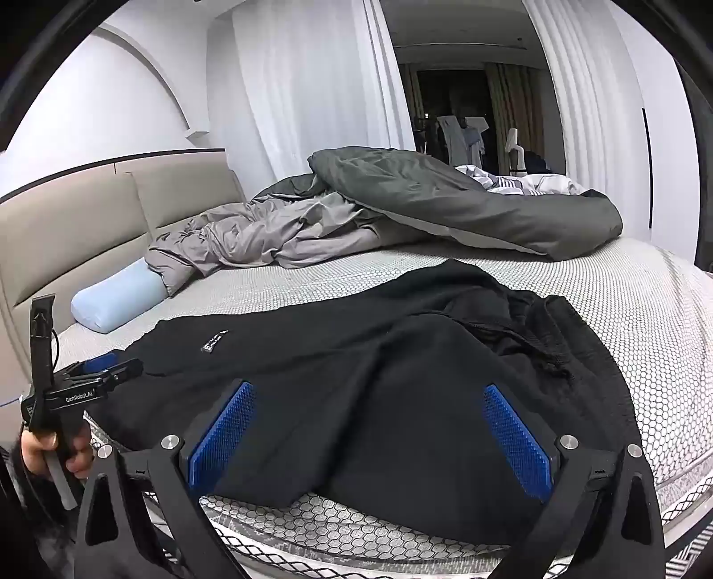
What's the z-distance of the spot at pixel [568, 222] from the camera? About 0.442 m
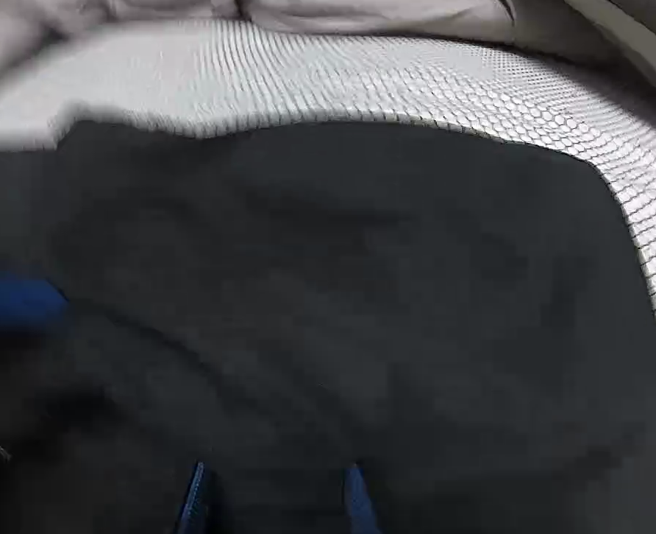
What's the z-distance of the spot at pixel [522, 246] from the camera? About 0.193 m
